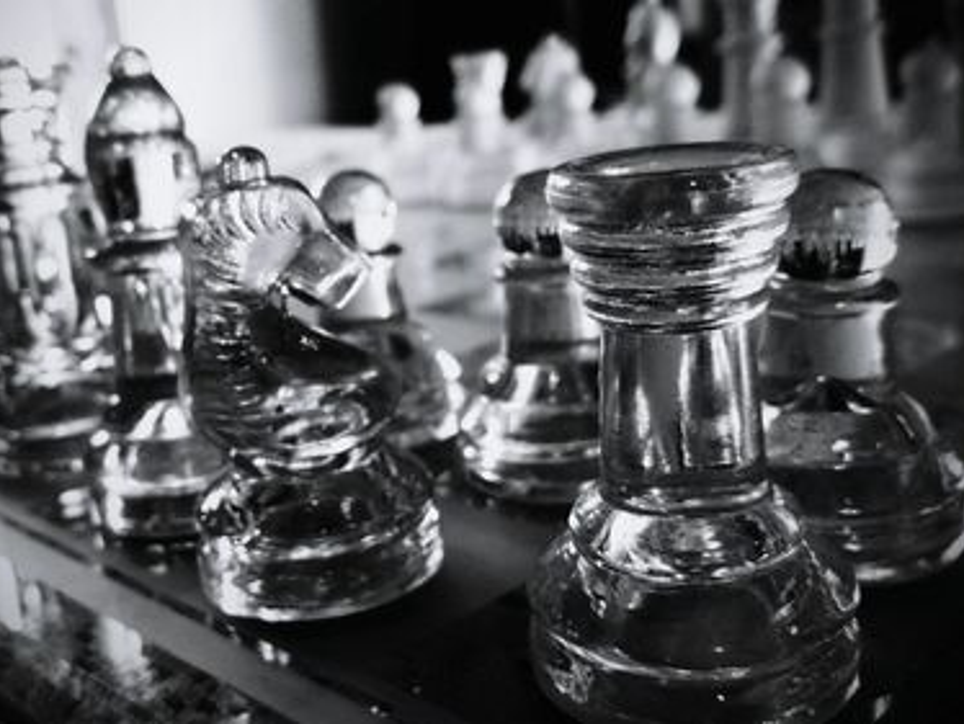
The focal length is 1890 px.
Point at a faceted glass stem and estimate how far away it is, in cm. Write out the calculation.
Pixel: (681, 421)
Edge pixels: (671, 336), (692, 506)
Size in pixels = √((692 − 671)² + (506 − 336)²) = 171 px
Physical size ≈ 1.4 cm
Depth = focal length × physical size / size in pixels = 1890 × 1.4 / 171 = 15.5 cm
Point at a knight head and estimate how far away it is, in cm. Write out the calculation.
Pixel: (271, 235)
Edge pixels: (210, 194), (354, 289)
Size in pixels = √((354 − 210)² + (289 − 194)²) = 173 px
Physical size ≈ 1.6 cm
Depth = focal length × physical size / size in pixels = 1890 × 1.6 / 173 = 17.5 cm
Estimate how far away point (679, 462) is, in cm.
15.5
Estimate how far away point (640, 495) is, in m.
0.157
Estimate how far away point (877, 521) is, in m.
0.168
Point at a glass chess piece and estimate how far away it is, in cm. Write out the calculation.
Pixel: (143, 313)
Edge pixels: (132, 50), (153, 534)
Size in pixels = √((153 − 132)² + (534 − 50)²) = 484 px
Physical size ≈ 5.3 cm
Depth = focal length × physical size / size in pixels = 1890 × 5.3 / 484 = 20.7 cm
